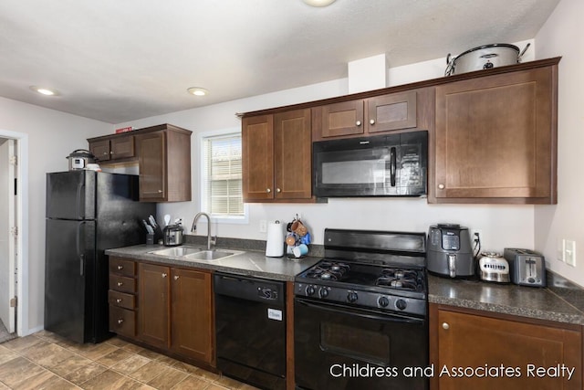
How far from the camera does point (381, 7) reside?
1.52m

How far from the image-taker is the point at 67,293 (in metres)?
2.79

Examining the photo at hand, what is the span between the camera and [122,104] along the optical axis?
120 inches

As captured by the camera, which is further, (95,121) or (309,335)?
(95,121)

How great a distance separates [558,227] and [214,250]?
8.89ft

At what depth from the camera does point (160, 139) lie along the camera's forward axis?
9.65 feet

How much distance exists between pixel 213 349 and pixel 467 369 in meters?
1.78

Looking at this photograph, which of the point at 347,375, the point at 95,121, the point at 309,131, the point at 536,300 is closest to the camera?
the point at 536,300

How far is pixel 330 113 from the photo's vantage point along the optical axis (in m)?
2.09

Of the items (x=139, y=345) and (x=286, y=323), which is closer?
(x=286, y=323)

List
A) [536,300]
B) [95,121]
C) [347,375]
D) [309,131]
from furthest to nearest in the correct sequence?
[95,121] → [309,131] → [347,375] → [536,300]

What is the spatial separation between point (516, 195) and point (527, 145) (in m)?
0.29

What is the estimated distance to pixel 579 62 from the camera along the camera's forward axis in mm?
1312

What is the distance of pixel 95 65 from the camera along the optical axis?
84.1 inches

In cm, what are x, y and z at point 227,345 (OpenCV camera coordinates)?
(-50, 118, 212)

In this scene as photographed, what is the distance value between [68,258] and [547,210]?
4.01 metres

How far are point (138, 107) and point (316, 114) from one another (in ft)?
7.37

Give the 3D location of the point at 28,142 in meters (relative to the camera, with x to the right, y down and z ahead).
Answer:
(-2.90, -0.58, 2.98)

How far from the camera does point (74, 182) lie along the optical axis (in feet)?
8.90

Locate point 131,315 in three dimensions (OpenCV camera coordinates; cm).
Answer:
(-156, 118, 264)

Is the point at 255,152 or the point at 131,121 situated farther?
the point at 131,121

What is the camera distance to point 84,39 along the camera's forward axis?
1.79 meters

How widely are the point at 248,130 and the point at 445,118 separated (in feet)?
5.08
